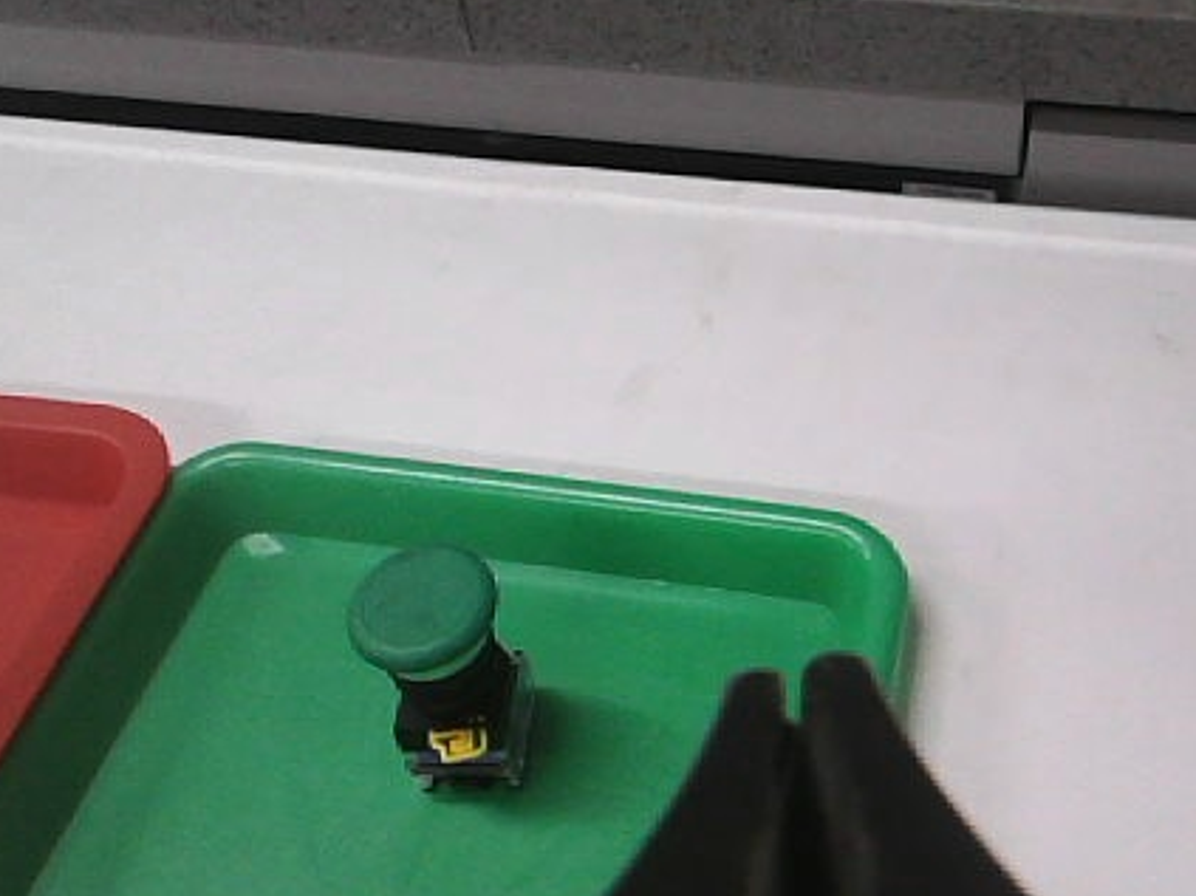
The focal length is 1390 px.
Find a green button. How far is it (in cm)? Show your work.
Pixel: (419, 614)
Edge pixels: (349, 613), (493, 613)
Span in pixels = 493 - 349 = 144 px
Actual span ≈ 3.7 cm
Distance from the camera = focal length × actual span / span in pixels = 1390 × 3.7 / 144 = 35.7 cm
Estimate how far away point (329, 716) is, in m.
0.43
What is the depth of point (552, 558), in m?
0.46
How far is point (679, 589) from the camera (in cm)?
45.5
